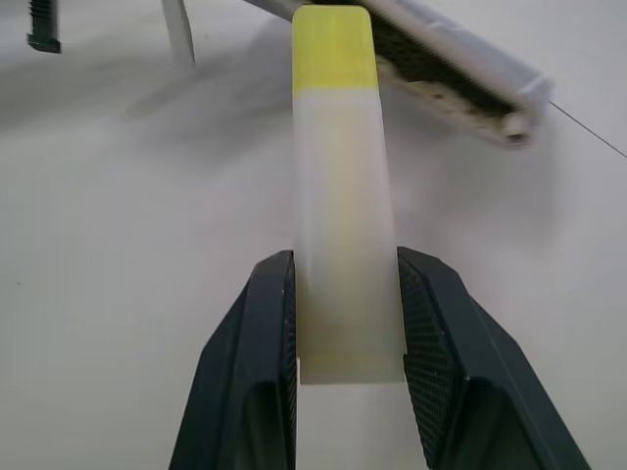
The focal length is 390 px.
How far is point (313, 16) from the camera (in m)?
0.111
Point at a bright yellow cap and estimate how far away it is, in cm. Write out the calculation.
Pixel: (331, 36)
Endpoints: (293, 50), (372, 45)
Size in pixels = √((372 - 293)² + (50 - 45)²) = 79 px
Real size ≈ 2.2 cm
Distance from the camera = focal length · real size / size in pixels = 390 · 2.2 / 79 = 10.9 cm
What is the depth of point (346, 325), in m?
0.082
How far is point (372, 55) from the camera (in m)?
0.106
